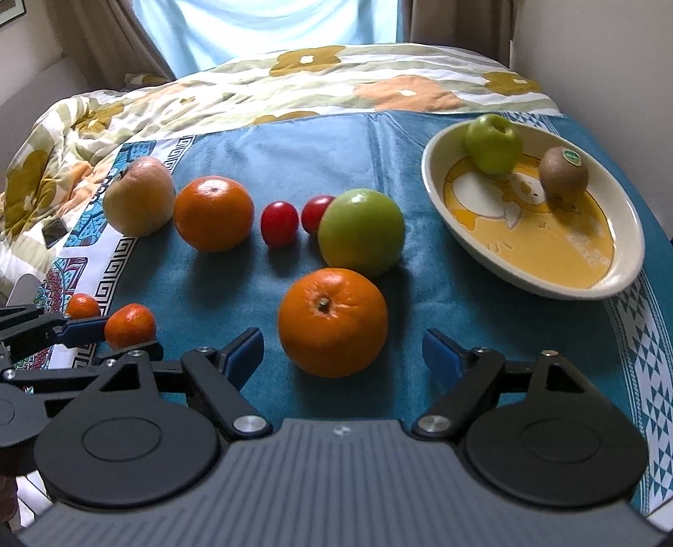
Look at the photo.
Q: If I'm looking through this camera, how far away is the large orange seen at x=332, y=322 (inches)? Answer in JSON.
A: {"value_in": 6}
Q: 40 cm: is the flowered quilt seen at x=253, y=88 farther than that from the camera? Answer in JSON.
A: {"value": true}
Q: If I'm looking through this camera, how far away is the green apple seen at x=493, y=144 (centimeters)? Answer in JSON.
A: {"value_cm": 22}
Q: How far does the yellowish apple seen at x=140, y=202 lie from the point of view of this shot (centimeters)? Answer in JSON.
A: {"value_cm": 22}
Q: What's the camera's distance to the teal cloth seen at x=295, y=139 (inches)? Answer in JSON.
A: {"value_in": 13}
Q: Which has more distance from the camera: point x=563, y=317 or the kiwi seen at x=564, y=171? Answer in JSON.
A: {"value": "kiwi seen at x=564, y=171"}
